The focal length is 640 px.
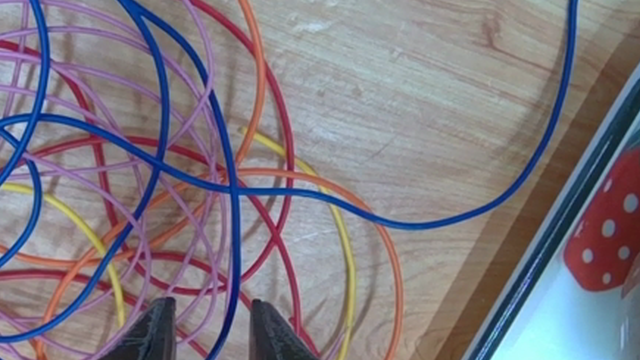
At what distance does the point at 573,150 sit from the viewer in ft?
0.648

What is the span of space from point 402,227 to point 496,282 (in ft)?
0.132

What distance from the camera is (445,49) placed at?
177 mm

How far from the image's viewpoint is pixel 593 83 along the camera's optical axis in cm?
19.2

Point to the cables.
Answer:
(22, 174)

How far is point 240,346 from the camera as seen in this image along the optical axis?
0.621 feet

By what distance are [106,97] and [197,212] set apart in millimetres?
39

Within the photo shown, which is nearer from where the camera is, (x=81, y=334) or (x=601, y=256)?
(x=81, y=334)

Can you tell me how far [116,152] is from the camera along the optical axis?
16.1cm

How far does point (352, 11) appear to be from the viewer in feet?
0.549

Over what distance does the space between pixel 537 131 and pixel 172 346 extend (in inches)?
4.72

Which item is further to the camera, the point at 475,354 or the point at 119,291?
the point at 475,354

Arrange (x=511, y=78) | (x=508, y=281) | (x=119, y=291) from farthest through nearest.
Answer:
1. (x=508, y=281)
2. (x=511, y=78)
3. (x=119, y=291)

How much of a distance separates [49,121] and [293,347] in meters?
0.080

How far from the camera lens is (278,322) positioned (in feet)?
0.414

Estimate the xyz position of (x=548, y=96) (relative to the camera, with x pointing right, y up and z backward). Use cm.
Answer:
(6.2, 2.2, -19.0)

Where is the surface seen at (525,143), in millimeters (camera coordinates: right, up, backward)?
(57, 10, -193)

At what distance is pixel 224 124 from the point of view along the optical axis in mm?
155
